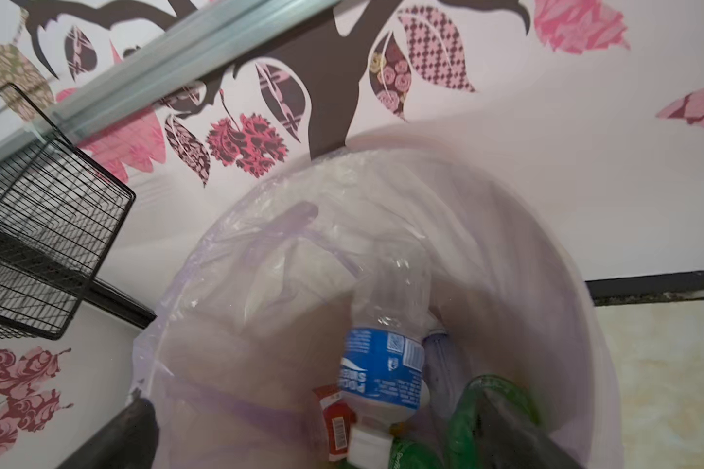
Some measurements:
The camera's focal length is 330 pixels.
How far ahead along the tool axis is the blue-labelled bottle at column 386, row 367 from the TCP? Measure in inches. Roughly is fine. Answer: 5 inches.
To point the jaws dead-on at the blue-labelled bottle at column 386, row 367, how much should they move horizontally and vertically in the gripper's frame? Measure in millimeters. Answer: Right: 62 millimeters / down: 131 millimeters.
